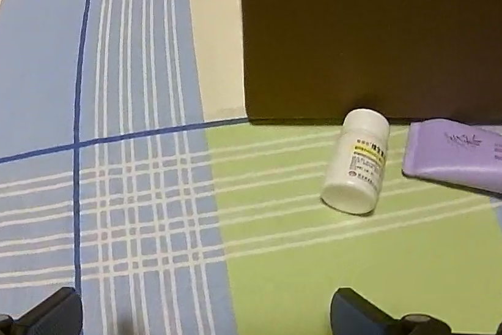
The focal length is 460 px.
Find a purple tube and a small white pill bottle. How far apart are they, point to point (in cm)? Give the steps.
Purple tube: at (448, 152), depth ~ 21.4 cm
Small white pill bottle: at (353, 179), depth ~ 19.7 cm
Difference in the image plane ~ 6.2 cm
Depth difference = 21.4 - 19.7 = 1.7 cm
Straight-line distance = sqrt(difference in the image plane**2 + depth difference**2) = sqrt(6.2**2 + 1.7**2) = 6.4 cm
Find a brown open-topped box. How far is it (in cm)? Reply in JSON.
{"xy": [411, 27], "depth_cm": 17.1}
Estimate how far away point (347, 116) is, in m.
0.23
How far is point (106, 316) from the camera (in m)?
0.20
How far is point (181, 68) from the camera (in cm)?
26.4
